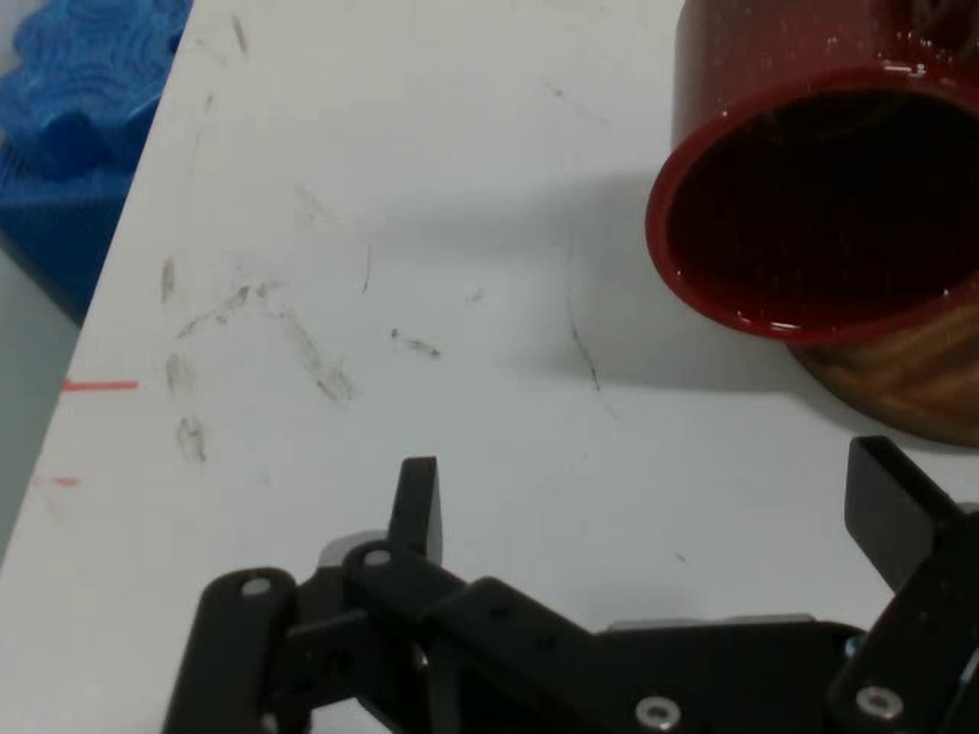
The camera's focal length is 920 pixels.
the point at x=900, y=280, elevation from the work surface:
4.7 cm.
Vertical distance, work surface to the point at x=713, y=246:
4.8 cm.
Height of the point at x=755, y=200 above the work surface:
3.6 cm.
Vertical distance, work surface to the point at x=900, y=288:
4.7 cm.
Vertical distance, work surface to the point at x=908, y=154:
4.7 cm.
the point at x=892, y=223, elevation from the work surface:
4.3 cm.
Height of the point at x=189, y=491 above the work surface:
0.0 cm.
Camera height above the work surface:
28.6 cm.
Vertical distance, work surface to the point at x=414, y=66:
0.0 cm.
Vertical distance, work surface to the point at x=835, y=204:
3.6 cm.
